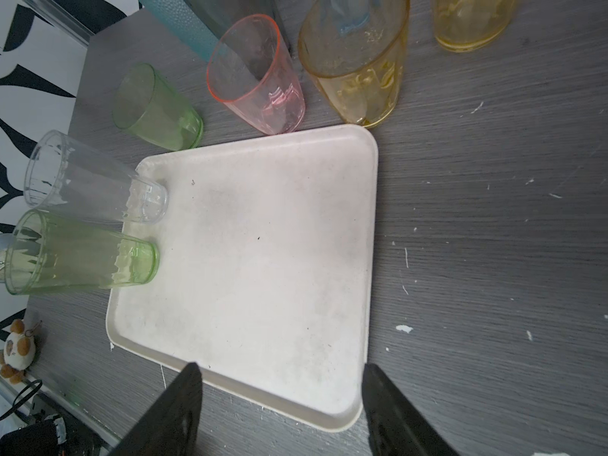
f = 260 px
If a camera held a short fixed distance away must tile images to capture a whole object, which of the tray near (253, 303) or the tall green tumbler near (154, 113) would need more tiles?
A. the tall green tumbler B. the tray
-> B. the tray
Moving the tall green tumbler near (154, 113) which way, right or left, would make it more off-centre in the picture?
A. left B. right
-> A. left
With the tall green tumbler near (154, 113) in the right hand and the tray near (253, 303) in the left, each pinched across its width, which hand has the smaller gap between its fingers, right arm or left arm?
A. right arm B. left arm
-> A. right arm
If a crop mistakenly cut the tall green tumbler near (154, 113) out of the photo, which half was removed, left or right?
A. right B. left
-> B. left
